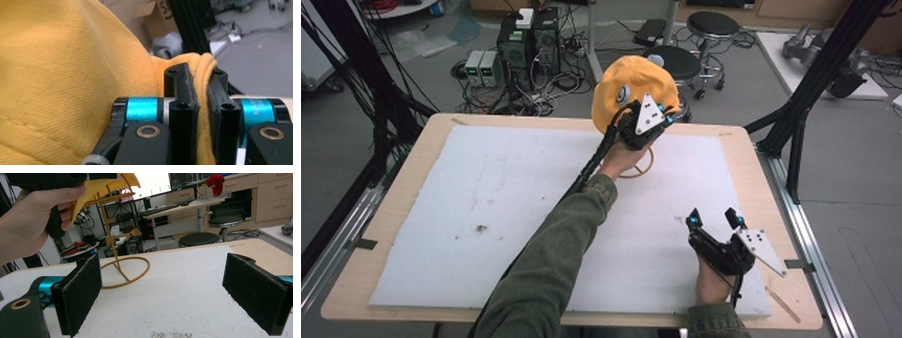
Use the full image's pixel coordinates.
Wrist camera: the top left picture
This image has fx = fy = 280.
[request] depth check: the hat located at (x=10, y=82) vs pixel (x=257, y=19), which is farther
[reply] pixel (x=257, y=19)
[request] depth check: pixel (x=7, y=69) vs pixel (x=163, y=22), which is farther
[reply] pixel (x=163, y=22)
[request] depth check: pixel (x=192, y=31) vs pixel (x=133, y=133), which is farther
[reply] pixel (x=192, y=31)
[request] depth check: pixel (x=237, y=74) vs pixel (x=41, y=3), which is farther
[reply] pixel (x=237, y=74)
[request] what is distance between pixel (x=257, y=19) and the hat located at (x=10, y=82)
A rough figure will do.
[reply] 293 centimeters
